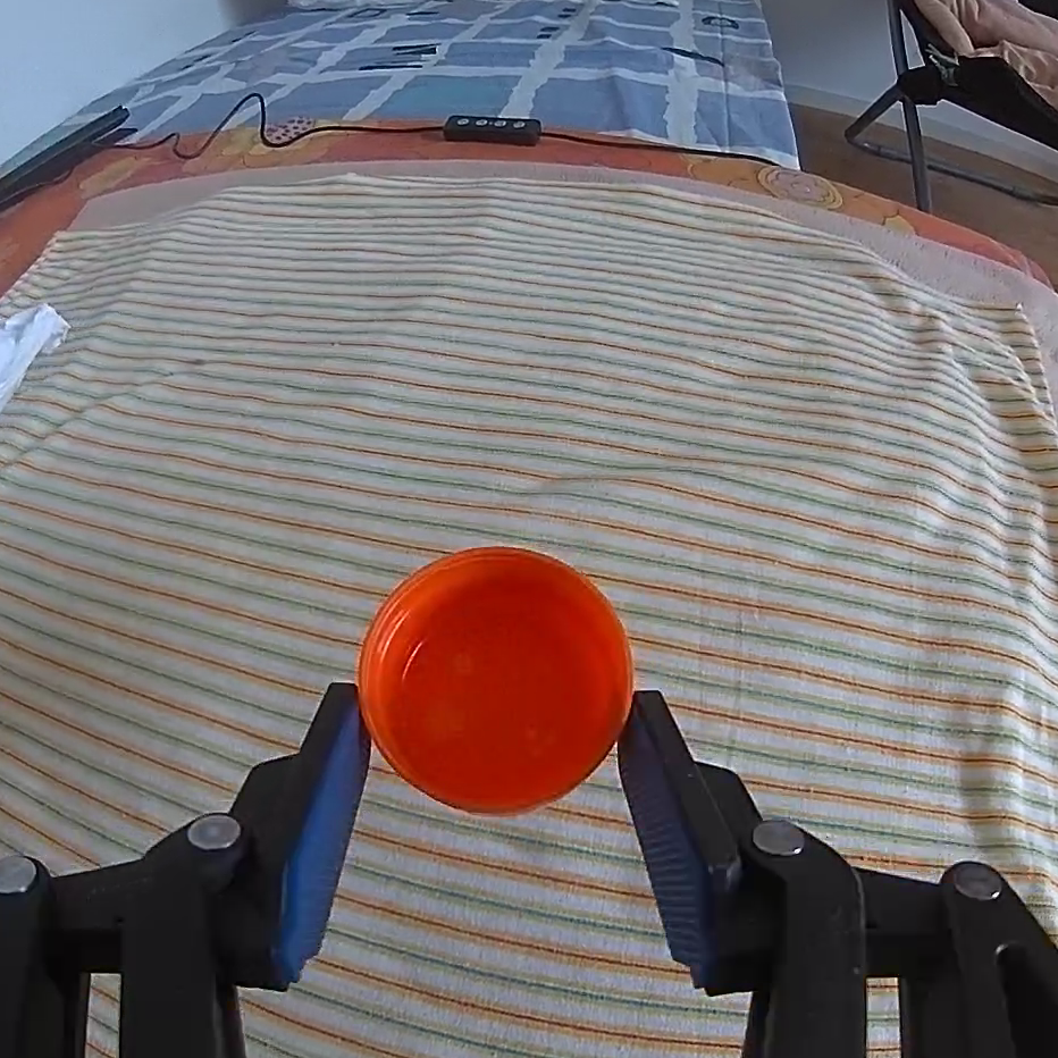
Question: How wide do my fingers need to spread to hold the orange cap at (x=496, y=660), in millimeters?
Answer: 46mm

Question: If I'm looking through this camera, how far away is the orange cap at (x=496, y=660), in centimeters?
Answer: 12.2cm

